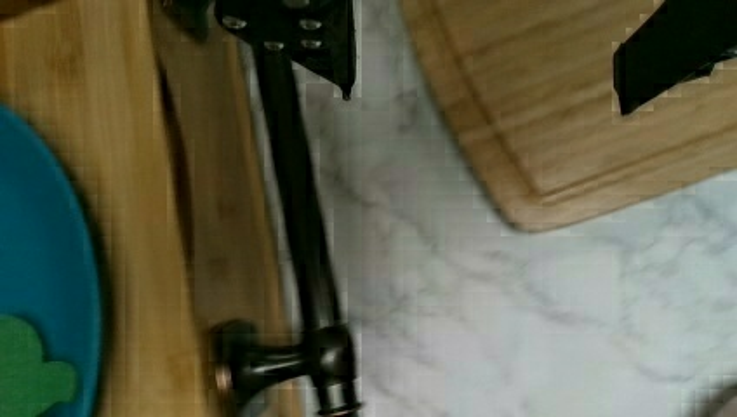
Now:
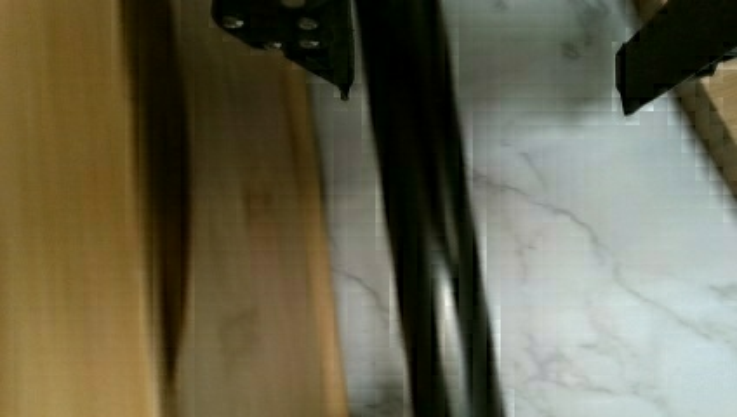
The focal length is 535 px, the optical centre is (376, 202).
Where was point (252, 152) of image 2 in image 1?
[225, 186]
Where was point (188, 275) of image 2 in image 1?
[194, 234]
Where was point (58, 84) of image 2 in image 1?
[145, 159]
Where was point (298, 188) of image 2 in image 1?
[254, 207]
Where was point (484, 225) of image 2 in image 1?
[363, 225]
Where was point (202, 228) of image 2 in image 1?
[200, 217]
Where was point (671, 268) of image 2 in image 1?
[465, 243]
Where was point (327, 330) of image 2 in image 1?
[273, 287]
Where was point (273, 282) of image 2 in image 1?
[237, 251]
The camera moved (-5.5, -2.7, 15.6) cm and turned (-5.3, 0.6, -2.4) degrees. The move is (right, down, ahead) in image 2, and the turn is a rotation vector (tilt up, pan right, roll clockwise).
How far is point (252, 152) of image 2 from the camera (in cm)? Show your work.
In image 1: (225, 186)
Lens distortion: small
Without the rotation = (225, 186) rotated by (5.3, -0.6, 2.4) degrees = (220, 130)
Parallax in x = 220 − 252 = -32 px
Pixels from centre = 220 − 376 = -156 px
Depth = (focal length × move right − pixels from centre × move ahead) / parallax = (535 × (-5.5) − (-156) × 15.6) / (-32) = (-2942.5 − (-2433.6)) / (-32) = -508.9 / (-32) = 15.9 cm
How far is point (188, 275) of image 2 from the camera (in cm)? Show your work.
In image 1: (194, 234)
Lens distortion: small
Without the rotation = (194, 234) rotated by (5.3, -0.6, 2.4) degrees = (188, 177)
Parallax in y = 177 − 275 = -98 px
Pixels from centre = 177 − 202 = -25 px
Depth = (focal length × move down − pixels from centre × move ahead) / parallax = (535 × (-2.7) − (-25) × 15.6) / (-98) = (-1444.5 − (-390)) / (-98) = -1054.5 / (-98) = 10.8 cm
